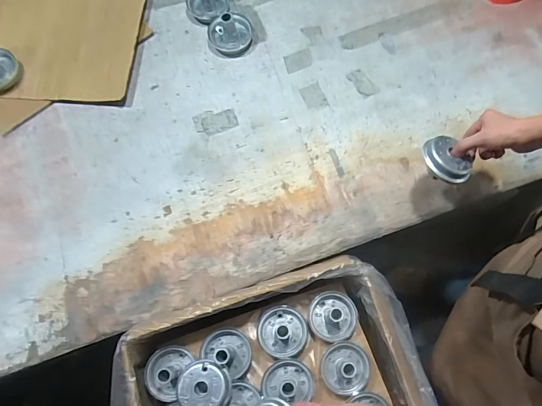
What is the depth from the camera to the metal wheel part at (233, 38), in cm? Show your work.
Edges: (207, 35), (253, 35)
True size parallel to the image plane ≈ 9.7 cm
Apparent size = 253 - 207 = 46 px
Focal length ≈ 350 px
Distance = focal length × true size / apparent size = 350 × 9.7 / 46 = 73.8 cm
